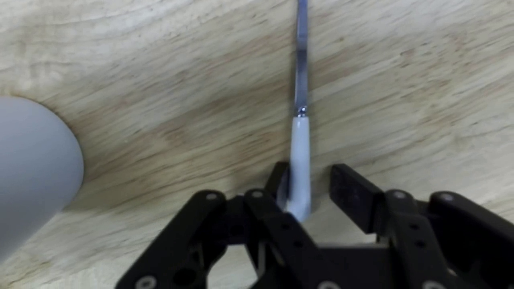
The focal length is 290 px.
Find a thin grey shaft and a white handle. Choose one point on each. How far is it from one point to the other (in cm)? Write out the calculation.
Thin grey shaft: pixel (300, 81), depth ≈ 15.0 cm
White handle: pixel (298, 174), depth ≈ 15.6 cm
Gap across the image ≈ 4.8 cm
Depth gap = 15.6 - 15.0 = 0.6 cm
Straight-line distance = √(gap across the image² + depth gap²) = √(4.8² + 0.6²) = 4.8 cm
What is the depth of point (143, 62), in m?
0.149
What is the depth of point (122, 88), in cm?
15.3
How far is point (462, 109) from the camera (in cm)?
15.7
